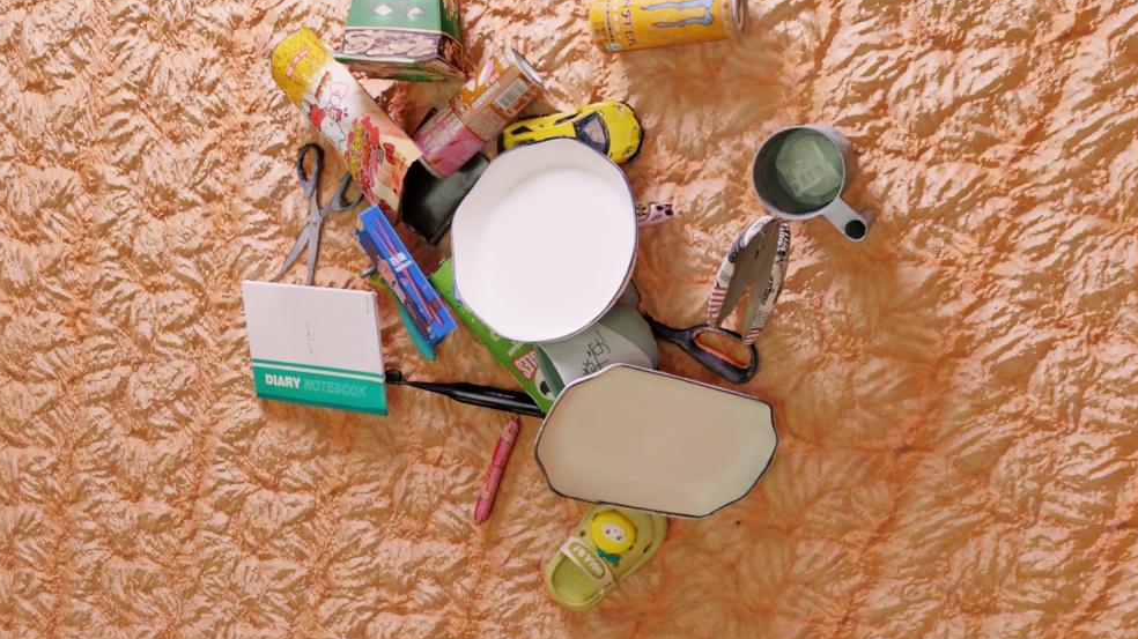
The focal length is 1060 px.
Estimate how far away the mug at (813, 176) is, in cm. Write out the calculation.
Opposite edges: (762, 143), (865, 236)
True span ≈ 12.9 cm
Apparent span = sqrt((865 - 762)^2 + (236 - 143)^2) = 139 px
Distance = focal length * true span / apparent span = 1060 * 12.9 / 139 = 98.4 cm
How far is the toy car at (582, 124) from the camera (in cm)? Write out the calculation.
Opposite edges: (502, 131), (641, 145)
True span ≈ 14.3 cm
Apparent span = sqrt((641 - 502)^2 + (145 - 131)^2) = 140 px
Distance = focal length * true span / apparent span = 1060 * 14.3 / 140 = 108.3 cm
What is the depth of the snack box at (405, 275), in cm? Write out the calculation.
Opposite edges: (361, 212), (445, 337)
True span ≈ 16.5 cm
Apparent span = sqrt((445 - 361)^2 + (337 - 212)^2) = 151 px
Distance = focal length * true span / apparent span = 1060 * 16.5 / 151 = 115.8 cm
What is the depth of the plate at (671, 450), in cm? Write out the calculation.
Opposite edges: (543, 419), (768, 467)
True span ≈ 23.2 cm
Apparent span = sqrt((768 - 543)^2 + (467 - 419)^2) = 230 px
Distance = focal length * true span / apparent span = 1060 * 23.2 / 230 = 106.9 cm
